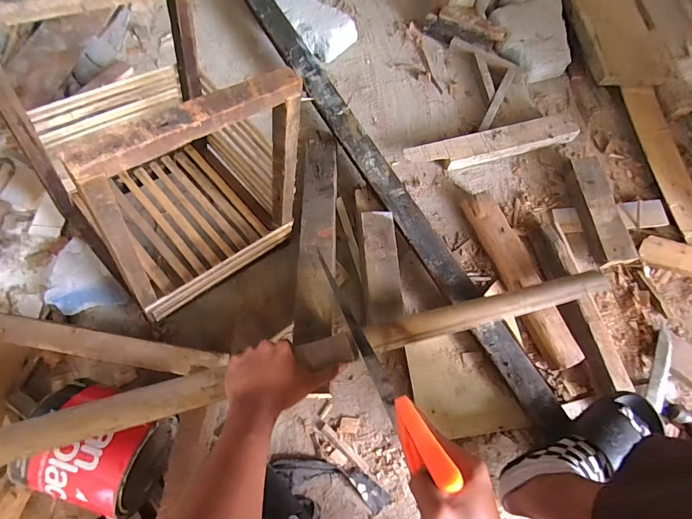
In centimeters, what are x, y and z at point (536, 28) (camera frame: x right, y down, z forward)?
(45.7, -55.6, 88.5)

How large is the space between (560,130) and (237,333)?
31.87 inches

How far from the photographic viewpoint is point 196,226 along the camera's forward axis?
2.299ft

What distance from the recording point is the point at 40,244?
726mm

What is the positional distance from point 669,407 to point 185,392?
2.756 ft

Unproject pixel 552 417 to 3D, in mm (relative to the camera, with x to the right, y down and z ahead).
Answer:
(348, 266, 621)

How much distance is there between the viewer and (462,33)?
2.988ft

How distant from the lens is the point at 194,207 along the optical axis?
2.363 ft

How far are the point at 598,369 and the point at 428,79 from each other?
731 millimetres

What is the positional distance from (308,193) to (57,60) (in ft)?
2.089

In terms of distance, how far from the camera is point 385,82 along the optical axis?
0.906 m

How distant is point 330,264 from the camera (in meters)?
0.662

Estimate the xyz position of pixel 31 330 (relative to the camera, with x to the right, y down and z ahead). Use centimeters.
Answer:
(-48.7, 10.9, 57.0)

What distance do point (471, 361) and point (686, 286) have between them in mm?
500

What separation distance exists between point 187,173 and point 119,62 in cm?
38.4

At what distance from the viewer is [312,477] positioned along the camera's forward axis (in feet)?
2.059

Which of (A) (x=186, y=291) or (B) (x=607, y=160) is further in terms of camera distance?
(B) (x=607, y=160)

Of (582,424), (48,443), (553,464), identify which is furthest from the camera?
(582,424)

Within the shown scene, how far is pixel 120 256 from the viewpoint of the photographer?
1.416 feet

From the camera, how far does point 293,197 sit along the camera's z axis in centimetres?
61.7

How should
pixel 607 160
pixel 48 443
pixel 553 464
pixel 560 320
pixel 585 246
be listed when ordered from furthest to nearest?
pixel 607 160 > pixel 585 246 > pixel 560 320 > pixel 553 464 > pixel 48 443

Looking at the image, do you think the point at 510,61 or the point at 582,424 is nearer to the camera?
the point at 582,424

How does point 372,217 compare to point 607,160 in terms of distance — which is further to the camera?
point 607,160
